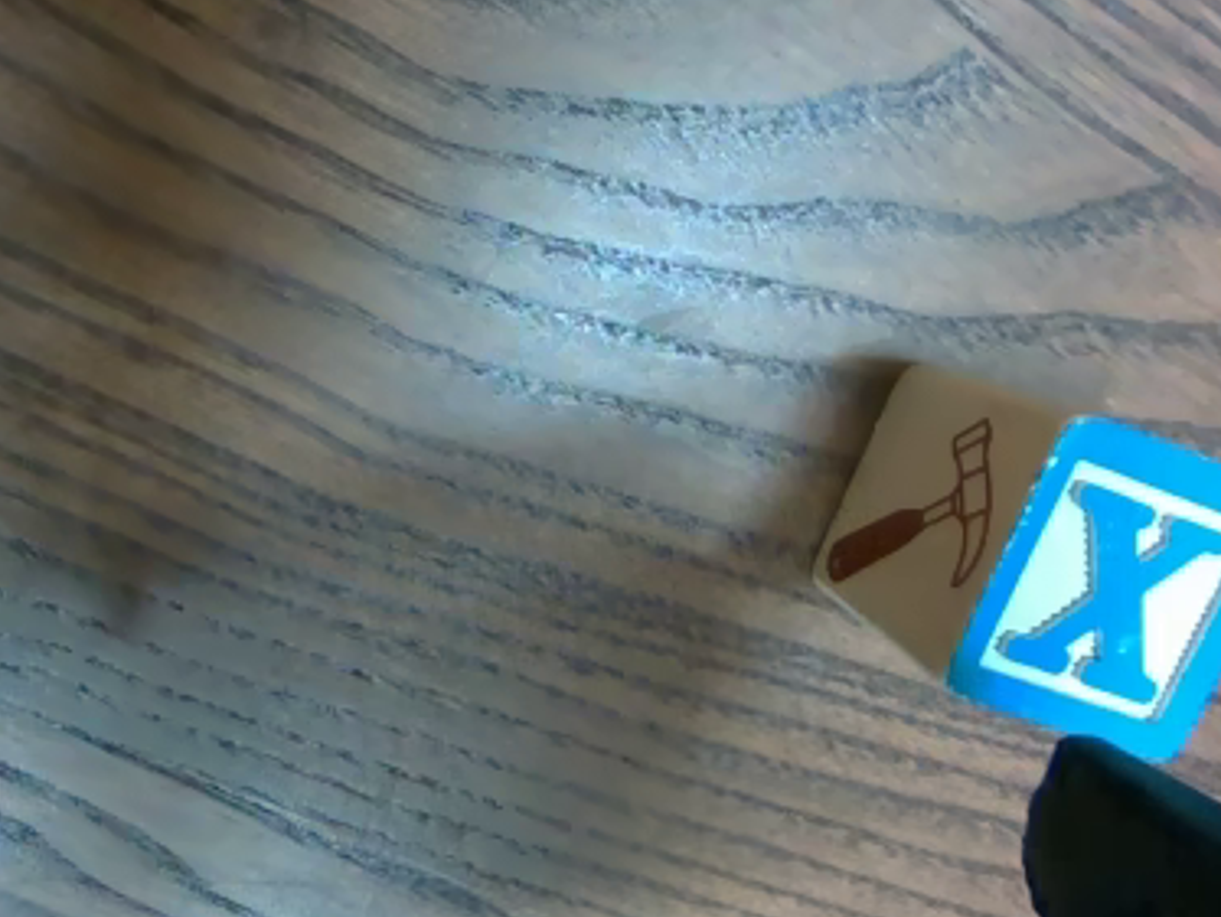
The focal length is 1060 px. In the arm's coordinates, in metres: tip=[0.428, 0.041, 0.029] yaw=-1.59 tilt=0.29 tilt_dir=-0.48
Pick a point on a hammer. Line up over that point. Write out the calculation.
Hammer: at (876, 543)
Spot straight below the gripper: (423, 637)
Error right in the image ≈ 0.052 m
Error up in the image ≈ 0.014 m
Image right, in the arm's axes = (cos(yaw), sin(yaw)) = (cos(-1.59), sin(-1.59)) = (-0.019, -1.000)
Image up, in the arm's axes = (-sin(yaw), cos(yaw)) = (1.000, -0.019)
Move = error right × image right + error up × image up = 0.052 × (-0.019, -1.000) + 0.014 × (1.000, -0.019) = (0.013, -0.052) m
Goal = tip + move = (0.428, 0.041) + (0.013, -0.052) = (0.441, -0.011) m
Length of the move = √(0.013² + (-0.052)²) = 0.054 m
Lined up to begin with (within 0.02 m)? 0.054 ≥ 0.02, so no
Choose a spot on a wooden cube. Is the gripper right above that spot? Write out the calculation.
Wooden cube: at (1049, 546)
Spot straight below the gripper: (423, 637)
Error right in the image ≈ 0.060 m
Error up in the image ≈ 0.020 m
Image right, in the arm's axes = (cos(yaw), sin(yaw)) = (cos(-1.59), sin(-1.59)) = (-0.019, -1.000)
Image up, in the arm's axes = (-sin(yaw), cos(yaw)) = (1.000, -0.019)
Move = error right × image right + error up × image up = 0.060 × (-0.019, -1.000) + 0.020 × (1.000, -0.019) = (0.019, -0.060) m
Goal = tip + move = (0.428, 0.041) + (0.019, -0.060) = (0.447, -0.019) m
Length of the move = √(0.019² + (-0.060)²) = 0.063 m
Lined up (within 0.02 m)? 0.063 ≥ 0.02, so no
